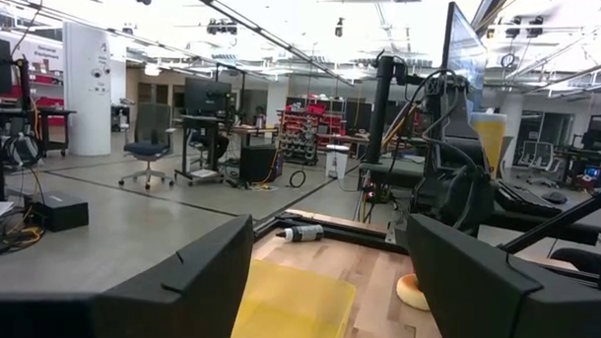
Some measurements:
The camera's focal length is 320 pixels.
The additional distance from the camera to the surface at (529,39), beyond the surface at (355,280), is 4.40 m.
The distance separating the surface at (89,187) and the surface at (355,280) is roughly 4.38 m.
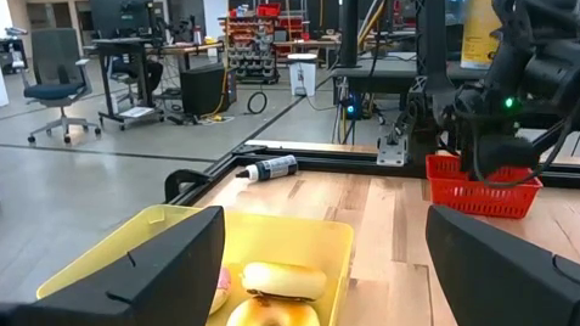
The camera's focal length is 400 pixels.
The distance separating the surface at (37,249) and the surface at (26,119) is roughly 3.53 m.
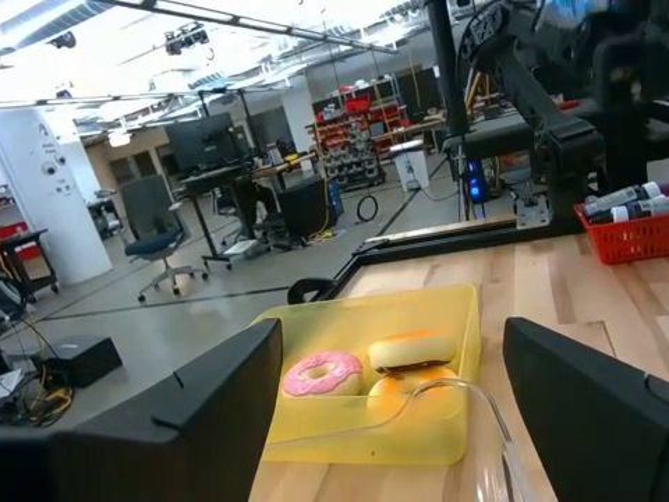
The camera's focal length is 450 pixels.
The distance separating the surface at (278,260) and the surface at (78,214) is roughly 2.87 m.
